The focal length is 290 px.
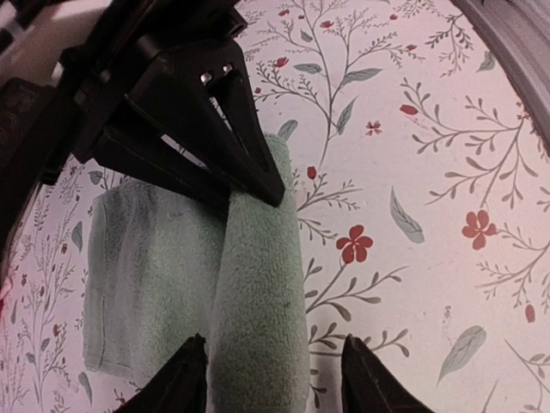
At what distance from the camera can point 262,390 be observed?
0.09m

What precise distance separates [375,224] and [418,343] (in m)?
0.06

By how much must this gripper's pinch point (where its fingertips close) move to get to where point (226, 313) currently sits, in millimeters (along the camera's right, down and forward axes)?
(-18, -10, 9)

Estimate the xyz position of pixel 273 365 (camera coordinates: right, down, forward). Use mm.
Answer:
(0, 57, 93)

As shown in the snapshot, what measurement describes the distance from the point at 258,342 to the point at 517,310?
116 millimetres

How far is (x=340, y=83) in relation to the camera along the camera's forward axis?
0.596 ft

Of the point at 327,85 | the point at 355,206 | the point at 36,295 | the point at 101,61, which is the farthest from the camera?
the point at 36,295

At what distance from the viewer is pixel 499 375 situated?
8.6 cm

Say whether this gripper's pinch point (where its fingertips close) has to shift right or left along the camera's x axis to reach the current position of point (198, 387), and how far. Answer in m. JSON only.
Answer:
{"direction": "left", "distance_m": 0.024}

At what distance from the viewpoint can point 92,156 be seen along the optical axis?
10.8 cm

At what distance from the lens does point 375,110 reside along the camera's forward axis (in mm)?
163

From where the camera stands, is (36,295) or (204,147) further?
(36,295)

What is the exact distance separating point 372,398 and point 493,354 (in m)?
0.08

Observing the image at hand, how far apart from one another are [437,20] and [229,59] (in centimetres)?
17.6

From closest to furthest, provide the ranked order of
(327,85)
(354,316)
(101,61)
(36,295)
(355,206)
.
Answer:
(101,61) < (354,316) < (355,206) < (327,85) < (36,295)

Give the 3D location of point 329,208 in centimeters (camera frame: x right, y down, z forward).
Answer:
(2.9, 0.3, 15.0)

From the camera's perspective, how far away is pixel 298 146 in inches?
6.78

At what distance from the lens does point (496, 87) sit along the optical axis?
137 mm

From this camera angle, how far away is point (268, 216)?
123 mm

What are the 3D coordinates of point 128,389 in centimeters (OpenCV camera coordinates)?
(-9.3, 12.1, 14.8)

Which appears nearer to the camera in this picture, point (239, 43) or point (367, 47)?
point (367, 47)

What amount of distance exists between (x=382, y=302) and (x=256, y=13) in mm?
289

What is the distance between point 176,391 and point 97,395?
0.16 m

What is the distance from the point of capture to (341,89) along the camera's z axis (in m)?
0.18

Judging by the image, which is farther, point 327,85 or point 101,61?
point 327,85

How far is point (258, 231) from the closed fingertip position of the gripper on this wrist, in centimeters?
4.8

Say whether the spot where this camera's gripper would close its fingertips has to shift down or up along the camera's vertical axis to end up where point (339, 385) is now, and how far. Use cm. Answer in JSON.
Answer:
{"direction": "down", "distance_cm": 3.1}
